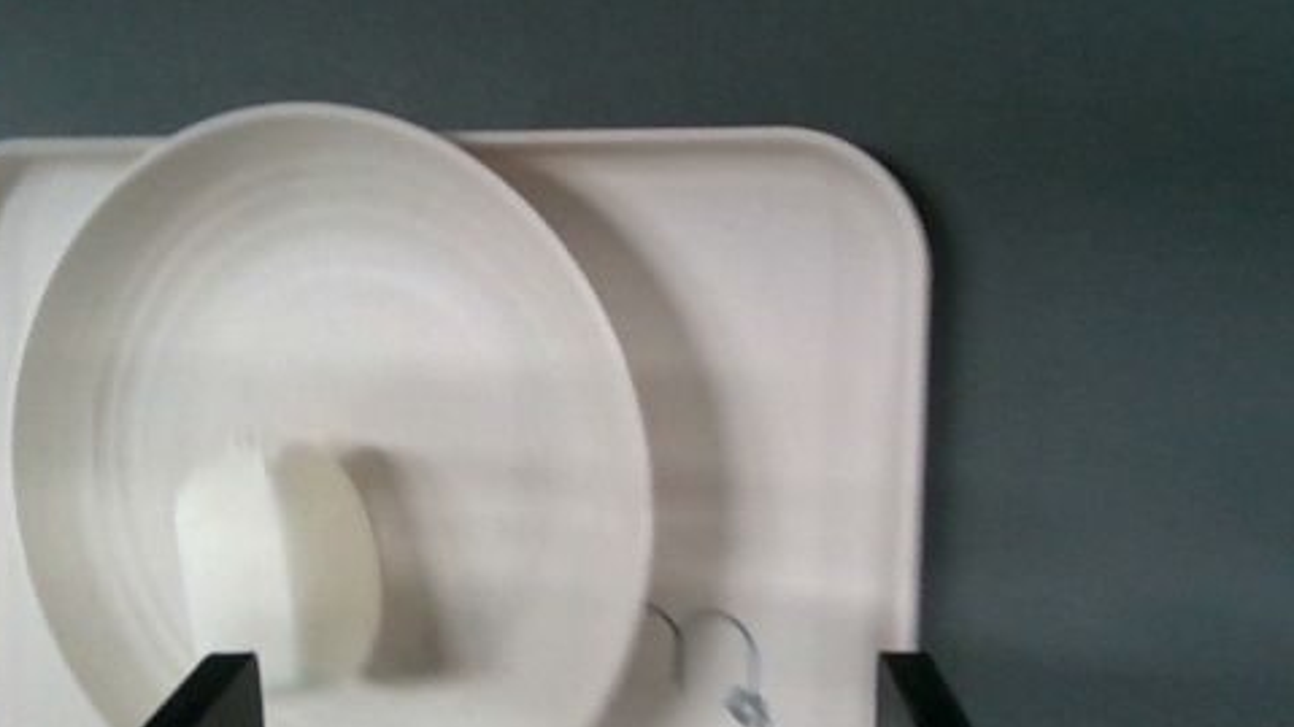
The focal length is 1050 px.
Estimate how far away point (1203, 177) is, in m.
0.236
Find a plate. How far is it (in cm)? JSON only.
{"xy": [503, 347], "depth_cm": 28.7}
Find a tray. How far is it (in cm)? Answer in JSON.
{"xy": [827, 371], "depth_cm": 25.9}
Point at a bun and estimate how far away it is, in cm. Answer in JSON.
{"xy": [274, 568], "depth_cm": 30.3}
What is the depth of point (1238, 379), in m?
0.235
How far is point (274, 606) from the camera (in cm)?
30.1
